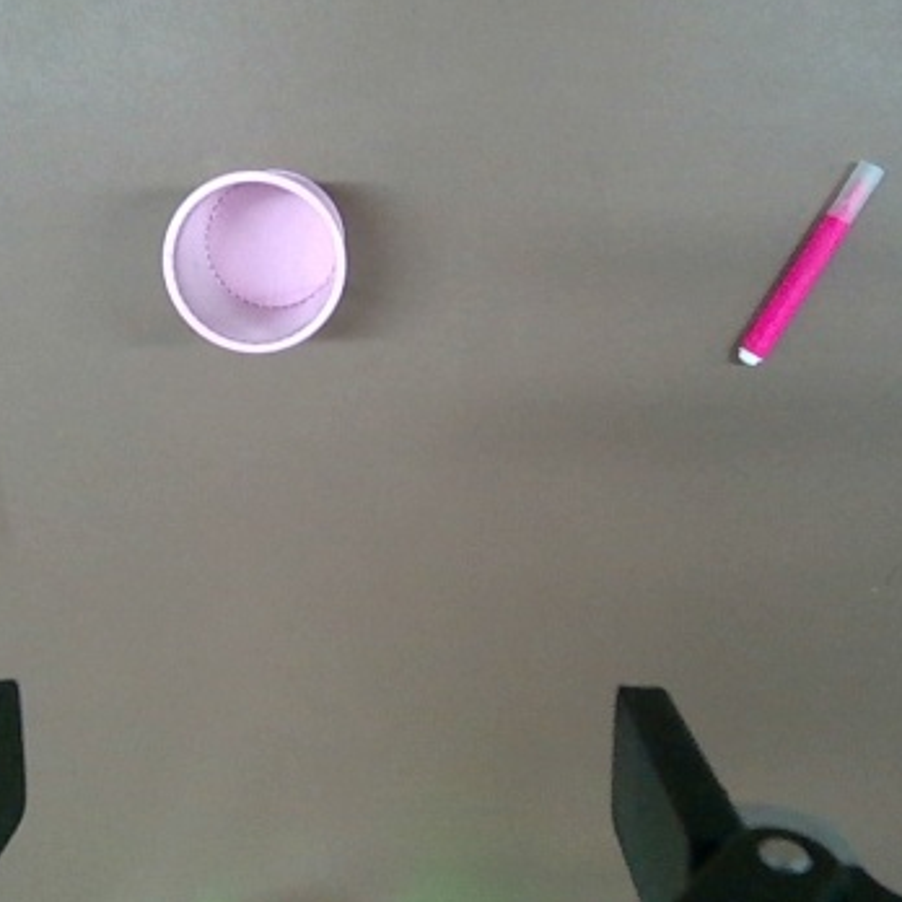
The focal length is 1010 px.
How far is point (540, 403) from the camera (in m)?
0.615
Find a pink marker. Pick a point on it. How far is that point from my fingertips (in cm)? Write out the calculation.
Where the fingertips would meet: at (317, 748), depth ≈ 16.4 cm
Pink marker: at (804, 265), depth ≈ 59.3 cm
Forward = object depth - fingertip depth = 59.3 - 16.4 = 42.9 cm
Right of the fingertips ≈ 26.2 cm
Down from the fingertips ≈ -12.3 cm
Distance = √(forward² + right² + down²) = √(42.9² + 26.2² + (-12.3)²) = 51.8 cm
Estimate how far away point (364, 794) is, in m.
0.675
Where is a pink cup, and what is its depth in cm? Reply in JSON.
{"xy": [174, 260], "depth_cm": 49.6}
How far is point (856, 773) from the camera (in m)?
0.679
